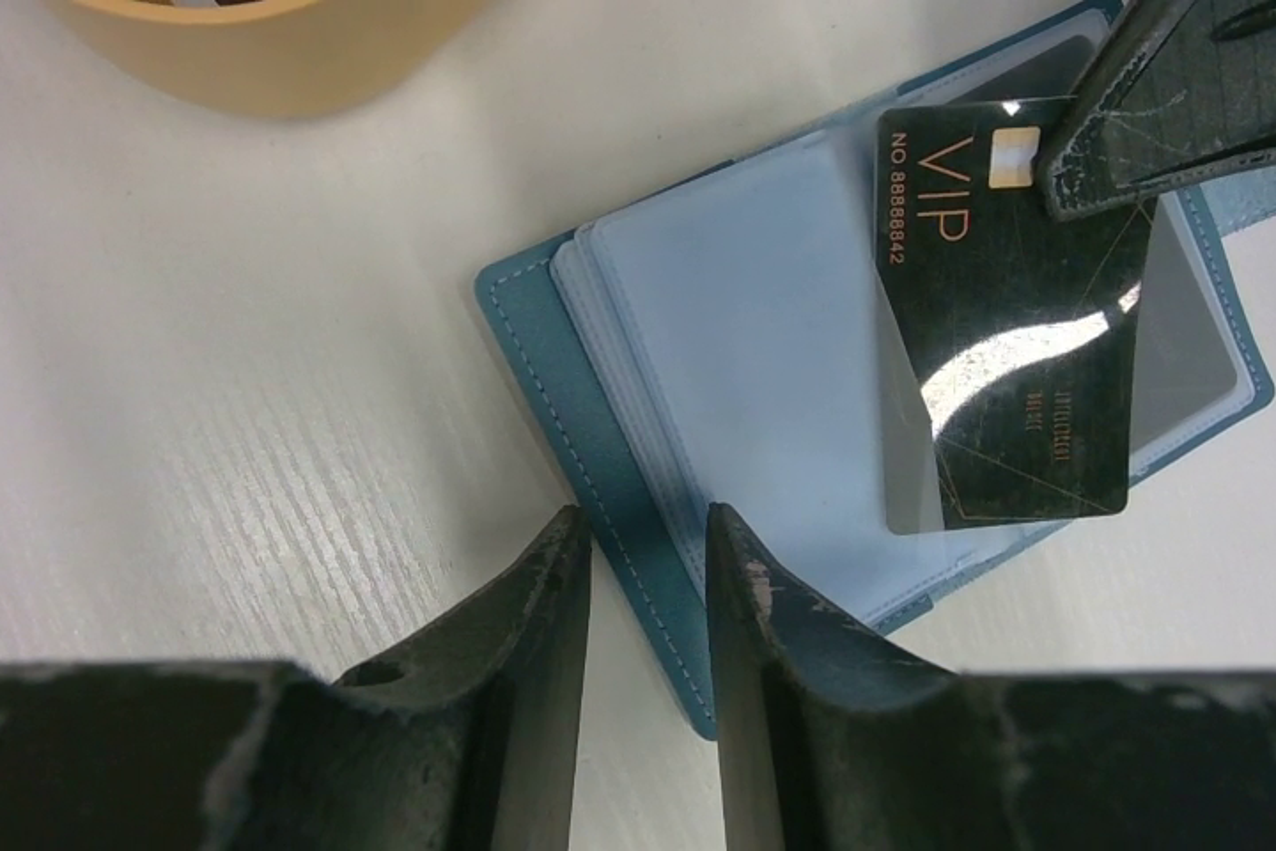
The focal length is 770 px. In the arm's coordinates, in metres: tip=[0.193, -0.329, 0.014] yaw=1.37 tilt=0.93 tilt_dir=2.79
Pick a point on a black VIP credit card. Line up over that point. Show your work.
Black VIP credit card: pixel (1012, 284)
Going straight down, the gripper lands at: (645, 522)
Offset right in the picture ~ 0.074 m
Offset up in the picture ~ 0.048 m
Picture right, in the arm's axes = (cos(yaw), sin(yaw)) = (cos(1.37), sin(1.37)) = (0.199, 0.980)
Picture up, in the arm's axes = (-sin(yaw), cos(yaw)) = (-0.980, 0.199)
Move = offset right * picture right + offset up * picture up = 0.074 * (0.199, 0.980) + 0.048 * (-0.980, 0.199) = (-0.032, 0.082) m
New position = tip + move = (0.193, -0.329) + (-0.032, 0.082) = (0.161, -0.247) m
Length of the move = sqrt((-0.032)**2 + 0.082**2) = 0.088 m
Already lined up (within 0.02 m)? 0.088 >= 0.02, so no
